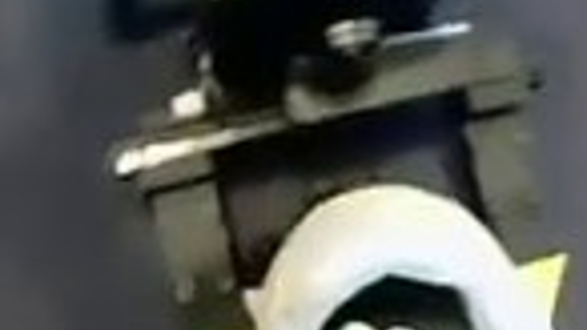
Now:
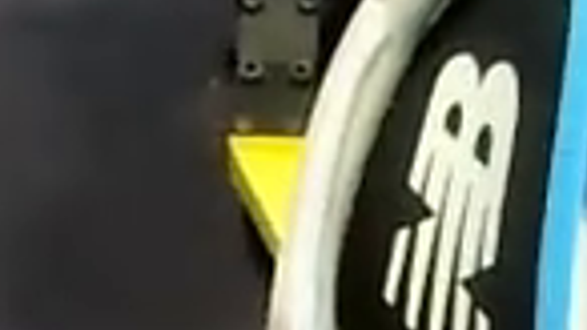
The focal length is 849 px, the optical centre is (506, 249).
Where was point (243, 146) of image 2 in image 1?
out of view
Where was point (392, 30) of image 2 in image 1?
out of view
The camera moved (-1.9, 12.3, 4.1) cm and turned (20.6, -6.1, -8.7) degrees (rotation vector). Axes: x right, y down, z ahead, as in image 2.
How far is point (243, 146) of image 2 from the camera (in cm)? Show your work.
Same point in image 1: out of view, so can't triangulate
Estimated depth ≈ 17.8 cm
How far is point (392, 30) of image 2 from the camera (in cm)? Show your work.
Same point in image 1: out of view, so can't triangulate
Estimated depth ≈ 14.0 cm
